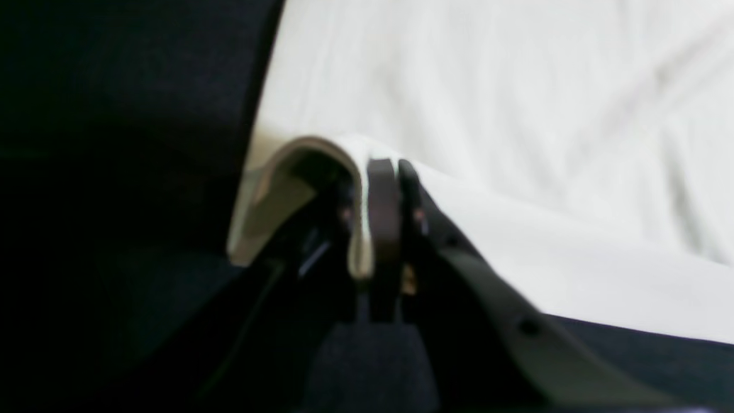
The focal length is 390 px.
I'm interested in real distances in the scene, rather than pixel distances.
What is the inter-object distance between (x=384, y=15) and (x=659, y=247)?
0.598 feet

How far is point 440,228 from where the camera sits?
0.090m

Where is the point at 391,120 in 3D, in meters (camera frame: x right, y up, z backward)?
(0.010, 0.036, -0.161)

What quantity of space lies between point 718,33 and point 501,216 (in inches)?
7.90

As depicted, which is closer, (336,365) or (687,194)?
(336,365)

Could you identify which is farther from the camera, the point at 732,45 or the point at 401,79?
the point at 732,45

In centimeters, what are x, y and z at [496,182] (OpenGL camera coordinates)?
(5.9, 1.1, -17.5)

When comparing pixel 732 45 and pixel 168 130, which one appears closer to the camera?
pixel 168 130

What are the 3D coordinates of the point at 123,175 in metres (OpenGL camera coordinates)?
(-0.082, 0.011, -0.131)

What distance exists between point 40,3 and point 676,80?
0.295 m

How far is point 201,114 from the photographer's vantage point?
138 mm

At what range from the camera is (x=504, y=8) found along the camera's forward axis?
0.178 m

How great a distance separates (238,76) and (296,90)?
2.1 cm

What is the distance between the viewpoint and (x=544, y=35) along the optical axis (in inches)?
7.27

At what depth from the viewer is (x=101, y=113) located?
0.424 feet

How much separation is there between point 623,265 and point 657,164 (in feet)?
0.212

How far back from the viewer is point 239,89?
0.142 meters

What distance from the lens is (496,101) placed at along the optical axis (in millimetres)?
176

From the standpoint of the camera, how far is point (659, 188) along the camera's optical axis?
206mm

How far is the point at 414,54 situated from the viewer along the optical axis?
0.164m

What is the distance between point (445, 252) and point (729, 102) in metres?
0.260
